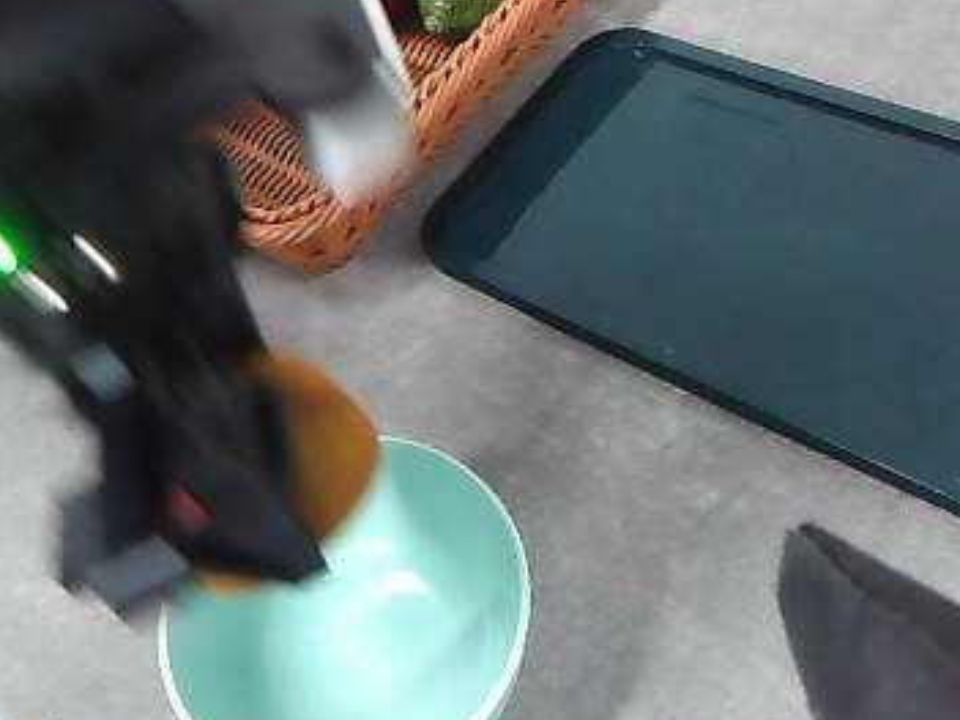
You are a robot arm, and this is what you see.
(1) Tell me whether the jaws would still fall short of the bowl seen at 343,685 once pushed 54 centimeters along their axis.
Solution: No.
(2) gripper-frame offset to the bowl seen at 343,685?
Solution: Right: 0.5 centimeters / down: 21.1 centimeters / forward: 23.6 centimeters.
